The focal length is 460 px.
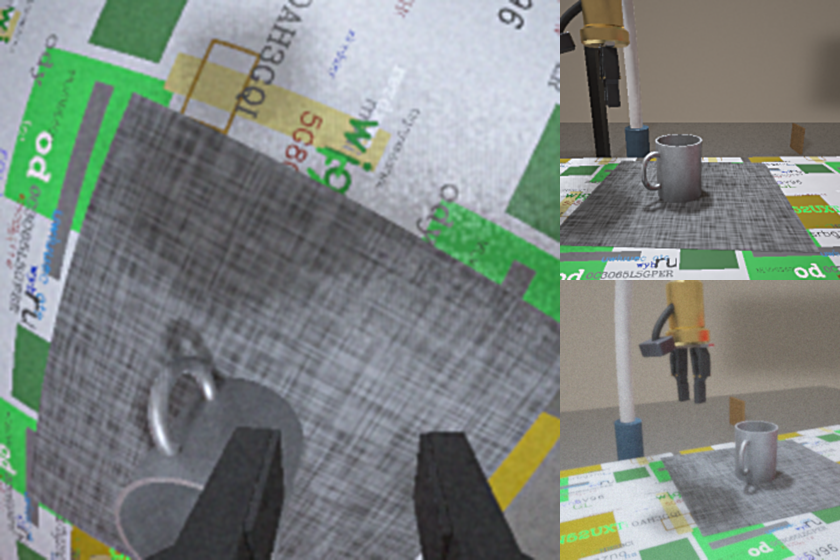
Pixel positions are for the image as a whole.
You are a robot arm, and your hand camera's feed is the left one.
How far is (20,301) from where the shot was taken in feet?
1.04

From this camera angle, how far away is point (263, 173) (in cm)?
25.8

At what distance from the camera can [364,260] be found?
10.16 inches

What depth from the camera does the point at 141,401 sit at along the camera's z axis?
0.31 metres

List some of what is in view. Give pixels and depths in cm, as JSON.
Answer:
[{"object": "mug", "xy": [197, 451], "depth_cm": 21.1}]

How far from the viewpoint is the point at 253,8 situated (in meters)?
0.24

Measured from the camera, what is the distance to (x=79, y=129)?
0.905 feet

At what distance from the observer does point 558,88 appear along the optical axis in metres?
0.21

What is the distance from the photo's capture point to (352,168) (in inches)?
9.78
